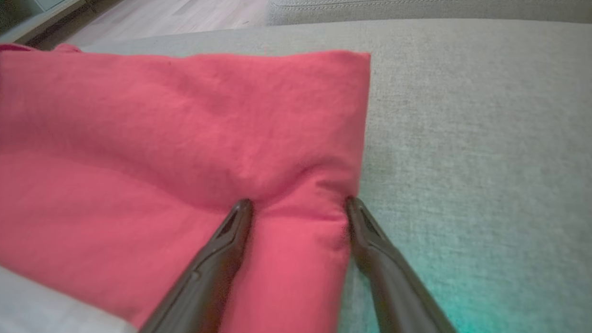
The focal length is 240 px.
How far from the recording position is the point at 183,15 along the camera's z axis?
1.427 m

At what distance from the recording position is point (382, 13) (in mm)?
367

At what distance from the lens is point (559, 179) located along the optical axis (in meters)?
0.085

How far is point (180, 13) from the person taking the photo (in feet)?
4.804
